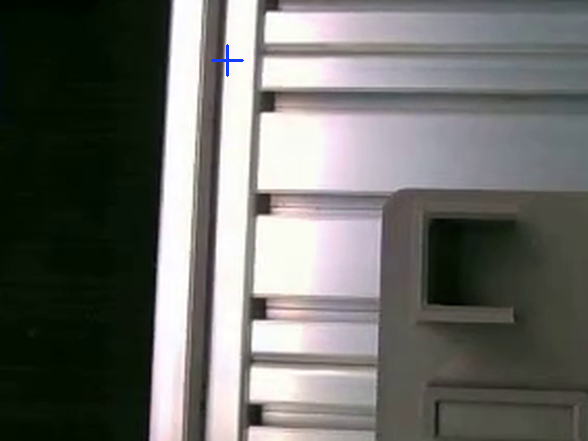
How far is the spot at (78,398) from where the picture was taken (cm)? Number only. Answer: 119.2
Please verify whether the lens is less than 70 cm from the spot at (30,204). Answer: no
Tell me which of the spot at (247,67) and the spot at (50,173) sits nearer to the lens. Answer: spot at (247,67)
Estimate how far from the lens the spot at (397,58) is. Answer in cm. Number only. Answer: 31.2
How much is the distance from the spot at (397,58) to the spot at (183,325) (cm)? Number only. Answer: 12.9
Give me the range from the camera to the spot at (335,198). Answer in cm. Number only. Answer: 31.3
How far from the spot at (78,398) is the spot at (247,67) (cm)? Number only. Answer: 96.4
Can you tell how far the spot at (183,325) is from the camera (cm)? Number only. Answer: 31.7
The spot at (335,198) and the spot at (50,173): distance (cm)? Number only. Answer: 99.2
